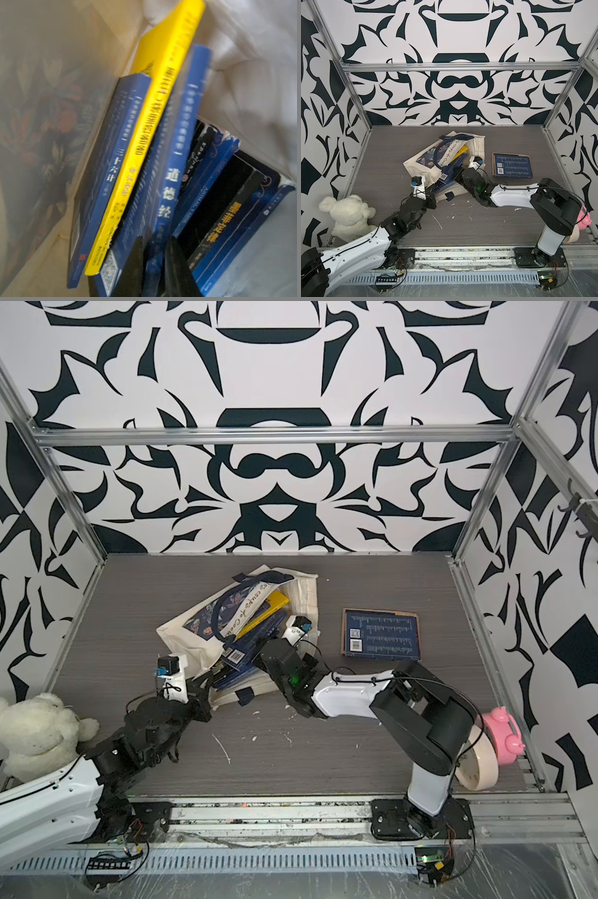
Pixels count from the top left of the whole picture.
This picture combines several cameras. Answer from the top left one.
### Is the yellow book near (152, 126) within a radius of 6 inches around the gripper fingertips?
Yes.

